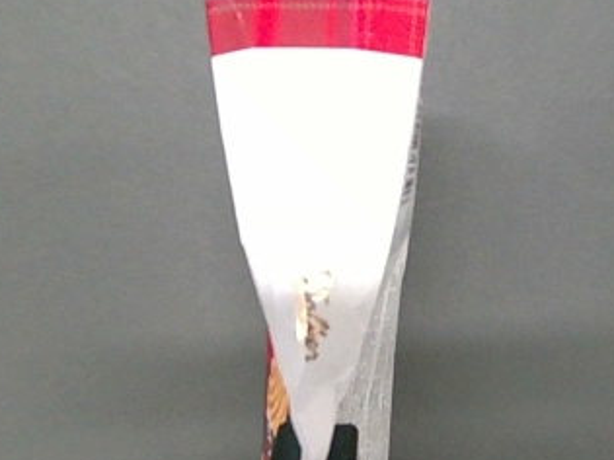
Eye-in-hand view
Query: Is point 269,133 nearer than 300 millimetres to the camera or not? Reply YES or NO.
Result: YES
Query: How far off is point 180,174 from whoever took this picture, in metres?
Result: The camera is 0.330 metres from point 180,174.
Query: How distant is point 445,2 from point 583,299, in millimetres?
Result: I get 142 millimetres.
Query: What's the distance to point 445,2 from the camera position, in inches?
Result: 12.5 inches, roughly.
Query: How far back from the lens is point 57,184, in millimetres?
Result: Maybe 333 millimetres.
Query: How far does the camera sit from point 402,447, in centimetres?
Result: 33.4 centimetres, roughly.
